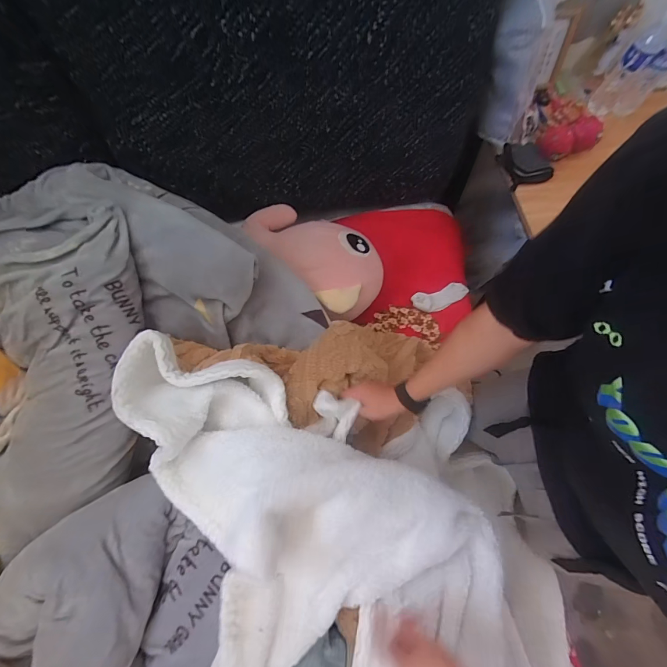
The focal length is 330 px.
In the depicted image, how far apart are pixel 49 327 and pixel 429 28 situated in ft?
2.999

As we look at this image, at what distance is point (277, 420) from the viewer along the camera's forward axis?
0.594 metres

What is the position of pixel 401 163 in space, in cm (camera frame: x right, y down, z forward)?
(17.7, -44.3, 87.3)

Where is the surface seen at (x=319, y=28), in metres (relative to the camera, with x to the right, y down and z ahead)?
(-0.026, -0.558, 0.613)

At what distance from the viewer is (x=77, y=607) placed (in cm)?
49.0

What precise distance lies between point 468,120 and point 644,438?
0.861m

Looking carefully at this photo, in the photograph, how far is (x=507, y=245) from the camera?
140.1cm

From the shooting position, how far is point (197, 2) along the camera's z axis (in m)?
0.560

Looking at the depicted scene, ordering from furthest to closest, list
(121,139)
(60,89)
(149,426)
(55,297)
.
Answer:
1. (121,139)
2. (60,89)
3. (55,297)
4. (149,426)

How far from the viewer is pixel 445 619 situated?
0.527m

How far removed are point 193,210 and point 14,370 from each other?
1.607ft

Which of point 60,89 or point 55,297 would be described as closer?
point 55,297

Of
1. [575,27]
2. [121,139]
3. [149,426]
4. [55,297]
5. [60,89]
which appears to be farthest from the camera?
[575,27]

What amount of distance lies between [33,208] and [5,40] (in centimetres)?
27.8

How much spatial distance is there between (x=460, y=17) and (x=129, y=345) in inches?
35.86

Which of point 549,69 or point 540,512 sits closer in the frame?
point 540,512

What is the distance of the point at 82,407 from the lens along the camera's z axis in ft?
1.922

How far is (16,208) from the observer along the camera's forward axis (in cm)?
71.3

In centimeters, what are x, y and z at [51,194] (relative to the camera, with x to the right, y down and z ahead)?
(-57.8, -28.4, 68.6)

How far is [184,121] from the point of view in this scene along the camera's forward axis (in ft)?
2.288

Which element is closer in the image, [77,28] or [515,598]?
[77,28]

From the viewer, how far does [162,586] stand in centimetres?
55.2

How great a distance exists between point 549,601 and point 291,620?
22.21 inches
